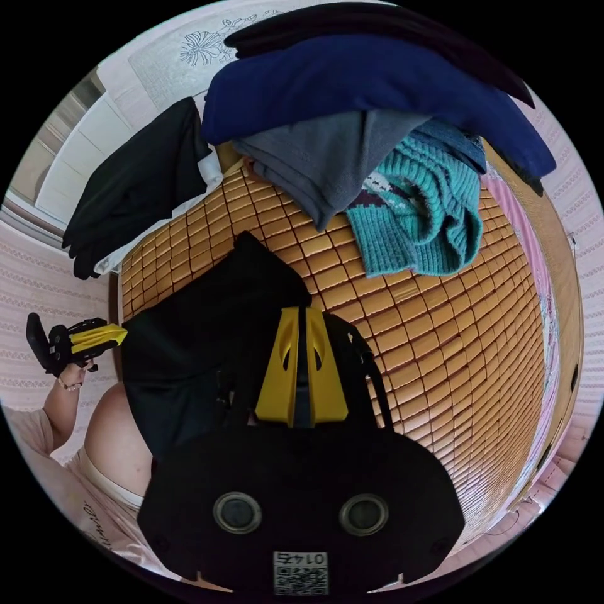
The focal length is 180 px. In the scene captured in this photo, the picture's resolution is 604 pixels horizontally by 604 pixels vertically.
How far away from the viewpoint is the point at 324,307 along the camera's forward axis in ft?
0.639

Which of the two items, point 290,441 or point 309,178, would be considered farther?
point 309,178

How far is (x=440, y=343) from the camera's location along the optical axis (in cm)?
17.4

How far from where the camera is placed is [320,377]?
0.072 meters

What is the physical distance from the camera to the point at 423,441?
16.0 cm

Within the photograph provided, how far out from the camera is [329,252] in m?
0.200

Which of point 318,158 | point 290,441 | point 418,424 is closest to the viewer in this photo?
point 290,441

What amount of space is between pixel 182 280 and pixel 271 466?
25.3 cm

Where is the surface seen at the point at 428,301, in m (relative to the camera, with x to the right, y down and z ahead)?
(0.150, -0.009, 0.181)

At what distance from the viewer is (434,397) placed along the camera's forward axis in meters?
0.166

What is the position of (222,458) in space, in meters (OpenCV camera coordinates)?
(-0.024, 0.045, 0.039)

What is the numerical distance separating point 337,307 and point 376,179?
0.143m

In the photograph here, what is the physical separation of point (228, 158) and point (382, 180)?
0.742ft

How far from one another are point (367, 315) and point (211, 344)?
0.592 ft

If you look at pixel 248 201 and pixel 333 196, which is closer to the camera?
pixel 333 196

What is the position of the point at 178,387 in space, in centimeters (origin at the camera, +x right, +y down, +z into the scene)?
(-17.0, 10.6, 19.4)

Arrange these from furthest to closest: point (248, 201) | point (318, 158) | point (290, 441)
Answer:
point (248, 201) > point (318, 158) > point (290, 441)

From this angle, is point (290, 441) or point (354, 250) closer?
point (290, 441)

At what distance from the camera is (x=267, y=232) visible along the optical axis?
0.690ft

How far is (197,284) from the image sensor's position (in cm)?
20.4

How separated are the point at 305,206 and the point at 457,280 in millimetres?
214

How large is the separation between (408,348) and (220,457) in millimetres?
201

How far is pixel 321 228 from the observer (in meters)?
0.189
